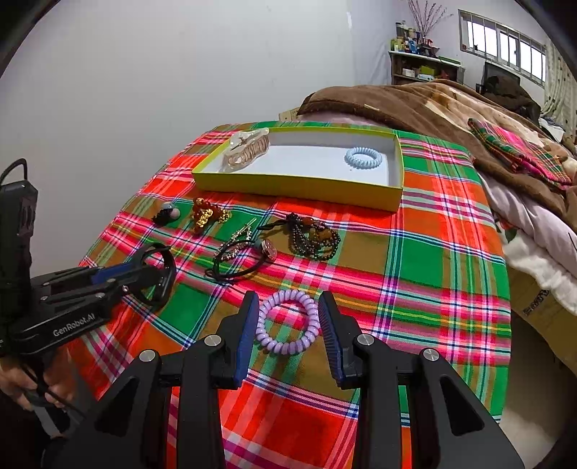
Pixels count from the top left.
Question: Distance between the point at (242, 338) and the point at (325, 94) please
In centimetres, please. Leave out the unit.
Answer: 62

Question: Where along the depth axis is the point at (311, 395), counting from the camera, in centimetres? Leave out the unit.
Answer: 12

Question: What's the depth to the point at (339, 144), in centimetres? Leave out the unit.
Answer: 33

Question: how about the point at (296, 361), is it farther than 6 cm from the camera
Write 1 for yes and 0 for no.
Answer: 1

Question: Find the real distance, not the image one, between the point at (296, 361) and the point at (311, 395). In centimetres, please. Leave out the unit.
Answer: 3

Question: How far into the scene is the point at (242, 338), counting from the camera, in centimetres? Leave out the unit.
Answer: 8

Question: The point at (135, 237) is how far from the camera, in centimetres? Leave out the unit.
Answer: 27

